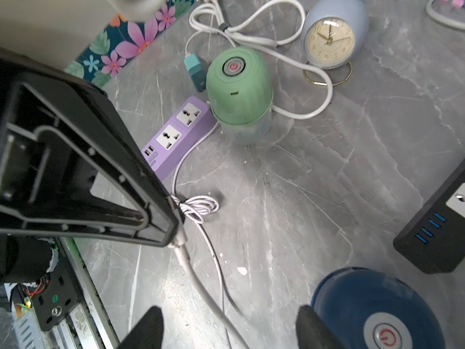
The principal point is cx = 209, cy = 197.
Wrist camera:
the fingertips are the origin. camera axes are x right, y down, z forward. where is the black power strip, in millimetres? (230, -6, 140)
